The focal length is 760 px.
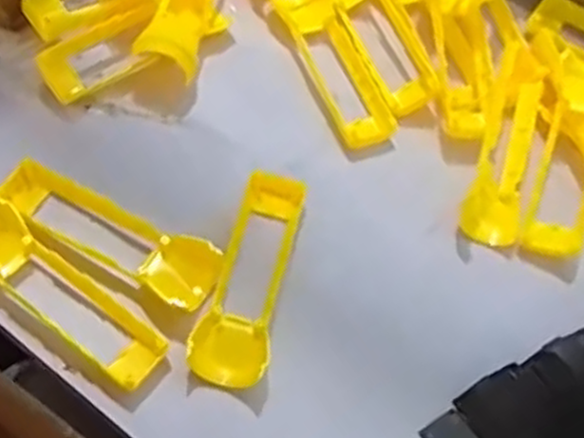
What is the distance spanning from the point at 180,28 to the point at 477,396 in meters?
0.35

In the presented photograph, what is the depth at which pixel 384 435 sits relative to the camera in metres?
0.49

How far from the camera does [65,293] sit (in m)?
0.50

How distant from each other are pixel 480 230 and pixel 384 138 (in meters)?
0.10

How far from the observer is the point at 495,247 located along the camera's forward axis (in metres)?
0.58

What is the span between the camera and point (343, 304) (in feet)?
1.76

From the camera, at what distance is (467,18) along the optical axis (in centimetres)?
67.8

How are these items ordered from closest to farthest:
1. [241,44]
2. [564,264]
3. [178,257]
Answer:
[178,257] < [564,264] < [241,44]

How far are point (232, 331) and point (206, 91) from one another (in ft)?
0.71

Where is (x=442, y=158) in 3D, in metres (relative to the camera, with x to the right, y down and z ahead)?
(0.117, -0.046, 0.630)

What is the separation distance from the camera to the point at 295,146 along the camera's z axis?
602 mm

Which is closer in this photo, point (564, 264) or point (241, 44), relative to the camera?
point (564, 264)

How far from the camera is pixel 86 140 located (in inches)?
22.92

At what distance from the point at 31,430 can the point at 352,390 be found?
0.22m

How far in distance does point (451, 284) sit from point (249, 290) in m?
0.14

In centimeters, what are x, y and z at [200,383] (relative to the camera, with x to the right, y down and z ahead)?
(-6.0, 10.8, 48.4)

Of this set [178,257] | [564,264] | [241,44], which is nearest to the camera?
[178,257]

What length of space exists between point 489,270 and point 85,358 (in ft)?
0.98

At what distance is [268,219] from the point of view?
562 millimetres

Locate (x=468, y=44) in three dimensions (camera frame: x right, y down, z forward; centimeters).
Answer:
(14.3, -14.2, 67.6)

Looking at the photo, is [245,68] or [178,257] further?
[245,68]

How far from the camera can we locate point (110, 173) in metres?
0.58
